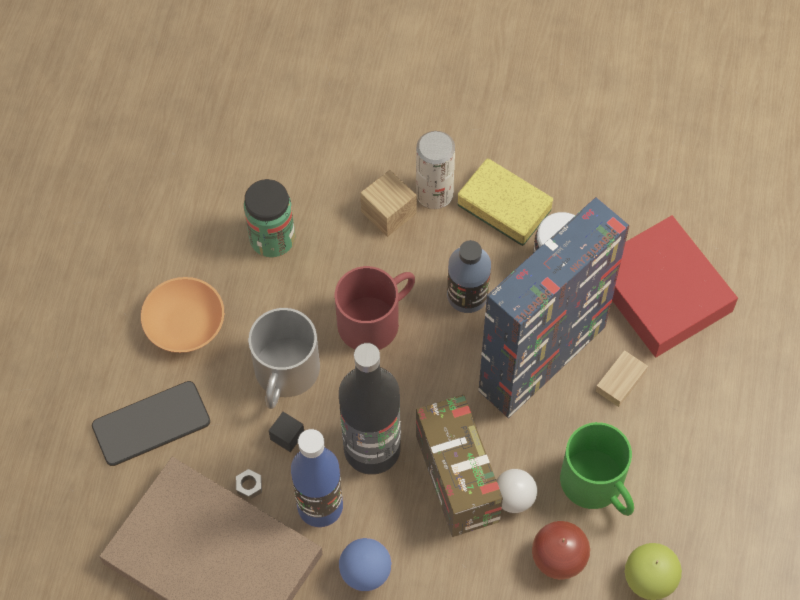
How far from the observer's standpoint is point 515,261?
242.0cm

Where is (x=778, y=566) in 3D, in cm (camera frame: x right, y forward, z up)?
(48.8, 222.3, -34.4)

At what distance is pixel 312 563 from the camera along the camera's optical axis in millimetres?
2205

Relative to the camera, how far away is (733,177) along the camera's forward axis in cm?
247.7

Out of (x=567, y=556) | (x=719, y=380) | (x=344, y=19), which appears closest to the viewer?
(x=567, y=556)

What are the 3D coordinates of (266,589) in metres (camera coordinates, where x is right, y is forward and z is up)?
(-0.169, 2.180, -0.366)

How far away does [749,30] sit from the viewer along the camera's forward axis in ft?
8.494

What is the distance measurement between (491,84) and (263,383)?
584 millimetres

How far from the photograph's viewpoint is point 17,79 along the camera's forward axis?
100.72 inches

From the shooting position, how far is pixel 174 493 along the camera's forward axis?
2.237 meters

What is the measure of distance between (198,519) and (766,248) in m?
0.877

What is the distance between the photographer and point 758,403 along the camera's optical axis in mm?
2323

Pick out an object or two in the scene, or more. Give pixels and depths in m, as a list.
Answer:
- ball [365,564]: 2.159 m
- bowl [182,314]: 2.382 m

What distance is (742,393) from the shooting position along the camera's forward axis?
7.642 ft

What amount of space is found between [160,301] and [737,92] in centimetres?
89.8

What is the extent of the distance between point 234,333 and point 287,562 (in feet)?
1.145

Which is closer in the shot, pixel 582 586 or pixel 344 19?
pixel 582 586

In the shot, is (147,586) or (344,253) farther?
(344,253)
